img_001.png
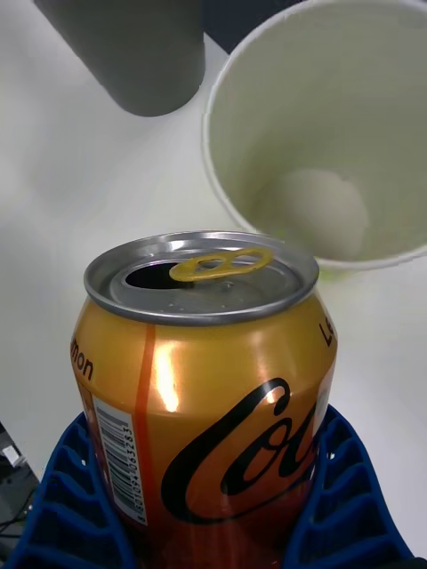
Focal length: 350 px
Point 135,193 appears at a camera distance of 53.1 cm.
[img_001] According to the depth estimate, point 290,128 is 38.1 cm from the camera.
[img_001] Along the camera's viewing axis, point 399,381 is 45.3 cm out.
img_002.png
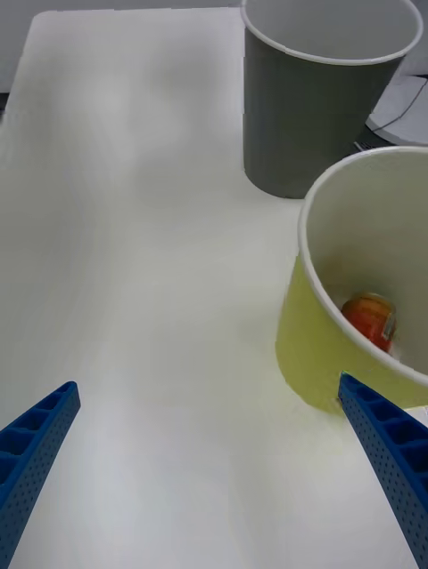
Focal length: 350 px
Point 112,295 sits 48.4 cm from the camera.
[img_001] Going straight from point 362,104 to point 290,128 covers 7.5 cm.
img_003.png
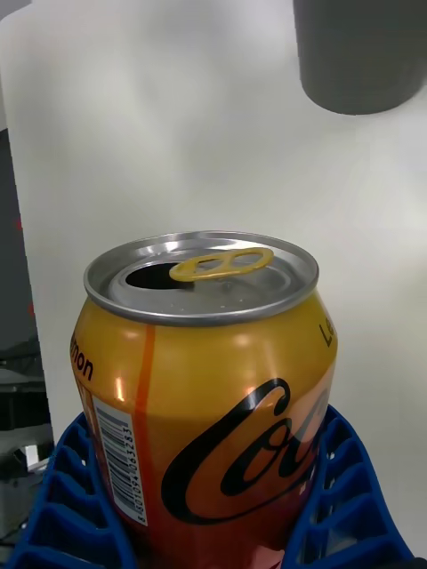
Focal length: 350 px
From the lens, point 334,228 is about 39.9 cm away.
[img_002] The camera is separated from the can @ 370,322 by 40.0 cm.
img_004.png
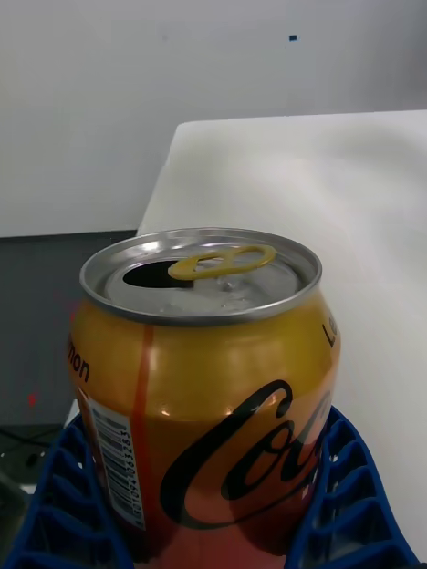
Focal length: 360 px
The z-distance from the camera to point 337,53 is 138.8 cm.
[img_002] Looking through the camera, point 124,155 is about 61.9 cm away.
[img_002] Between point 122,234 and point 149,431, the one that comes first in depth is point 149,431.
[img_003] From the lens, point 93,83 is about 60.2 cm away.
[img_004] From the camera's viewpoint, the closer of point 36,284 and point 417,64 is point 417,64.
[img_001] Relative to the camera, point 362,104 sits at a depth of 33.6 cm.
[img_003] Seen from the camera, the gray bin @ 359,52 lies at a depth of 35.8 cm.
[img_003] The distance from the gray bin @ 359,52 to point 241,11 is 33.5 cm.
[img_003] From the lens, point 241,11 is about 58.4 cm away.
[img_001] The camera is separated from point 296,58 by 29.2 cm.
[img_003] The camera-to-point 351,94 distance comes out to 41.2 cm.
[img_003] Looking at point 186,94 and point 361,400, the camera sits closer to point 361,400.
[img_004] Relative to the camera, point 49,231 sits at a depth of 210.7 cm.
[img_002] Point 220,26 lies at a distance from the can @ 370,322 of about 83.5 cm.
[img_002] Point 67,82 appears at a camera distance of 72.1 cm.
